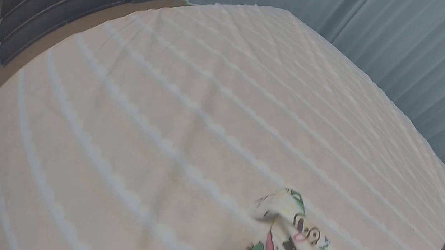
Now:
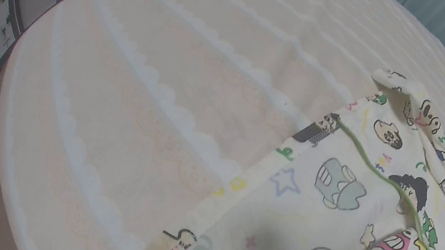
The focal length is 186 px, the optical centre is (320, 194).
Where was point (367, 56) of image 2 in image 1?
[247, 178]
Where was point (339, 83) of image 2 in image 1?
out of view
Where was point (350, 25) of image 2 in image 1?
[234, 125]
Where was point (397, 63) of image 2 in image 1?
[294, 160]
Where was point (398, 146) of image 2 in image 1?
out of view
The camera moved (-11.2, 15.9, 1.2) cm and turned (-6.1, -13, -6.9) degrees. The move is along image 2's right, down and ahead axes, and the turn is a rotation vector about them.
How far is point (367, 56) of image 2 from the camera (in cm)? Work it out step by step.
Same point in image 1: (247, 178)
Lens distortion: too large to triangulate
Estimated depth ~ 24.7 cm
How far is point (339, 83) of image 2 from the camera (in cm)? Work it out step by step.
Same point in image 1: out of view, so can't triangulate
Estimated depth ~ 19.2 cm
